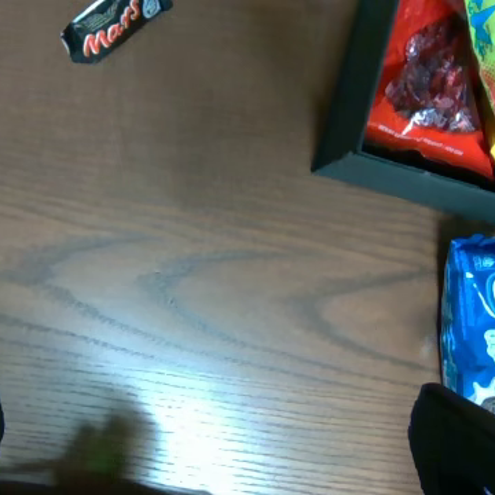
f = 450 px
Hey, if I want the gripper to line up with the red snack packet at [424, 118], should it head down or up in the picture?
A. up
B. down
A.
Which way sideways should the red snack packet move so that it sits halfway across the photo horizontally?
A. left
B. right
A.
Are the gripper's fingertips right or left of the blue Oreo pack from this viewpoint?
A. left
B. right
A.
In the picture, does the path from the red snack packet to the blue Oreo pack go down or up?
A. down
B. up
A.
